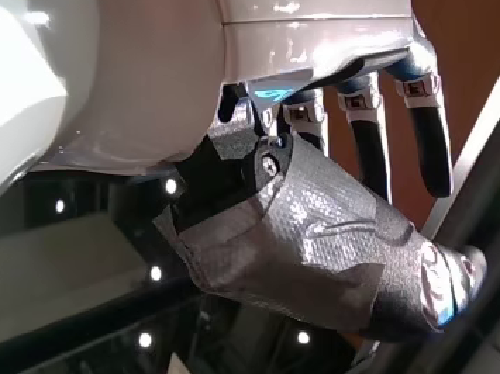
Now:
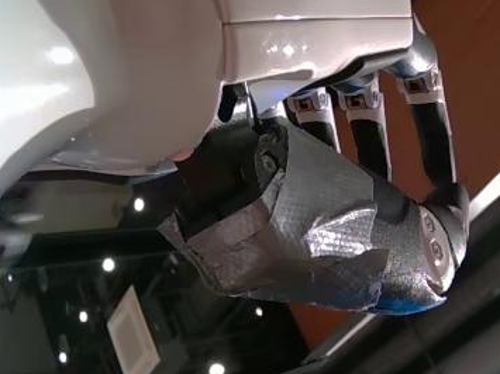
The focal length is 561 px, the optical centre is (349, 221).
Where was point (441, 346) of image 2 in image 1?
[486, 317]
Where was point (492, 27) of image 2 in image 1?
out of view
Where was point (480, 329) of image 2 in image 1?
out of view
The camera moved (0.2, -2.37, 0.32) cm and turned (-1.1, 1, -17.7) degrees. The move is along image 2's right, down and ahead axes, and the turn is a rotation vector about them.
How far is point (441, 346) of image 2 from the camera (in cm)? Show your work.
Same point in image 1: (486, 317)
Lens distortion: small
Without the rotation = (486, 317) rotated by (1.1, -1, 17.7) degrees = (442, 341)
Disparity in y = 341 - 346 = -5 px, too small to triangulate
Estimated depth ≈ 253.6 cm
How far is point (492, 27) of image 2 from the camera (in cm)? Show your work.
Same point in image 1: out of view, so can't triangulate
Estimated depth ≈ 54.1 cm
